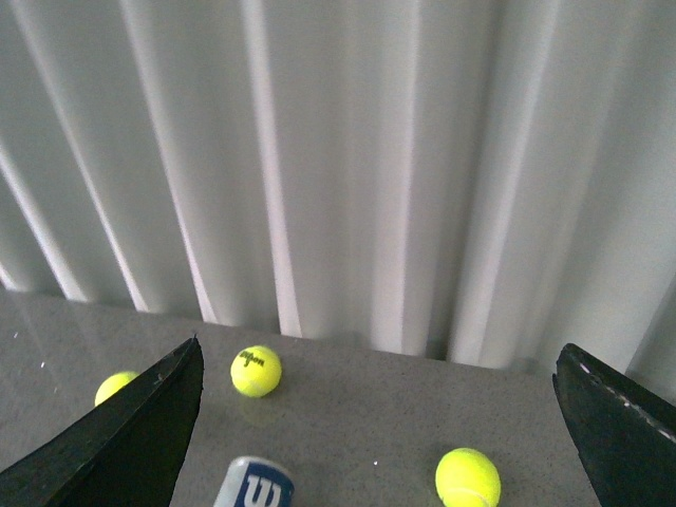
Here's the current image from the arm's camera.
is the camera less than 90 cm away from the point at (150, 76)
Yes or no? Yes.
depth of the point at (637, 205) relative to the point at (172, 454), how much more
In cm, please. About 37.9 cm.
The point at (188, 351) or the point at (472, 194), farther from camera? The point at (472, 194).
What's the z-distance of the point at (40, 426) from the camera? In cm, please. About 56.1 cm.
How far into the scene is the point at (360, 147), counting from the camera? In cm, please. About 50.6 cm.
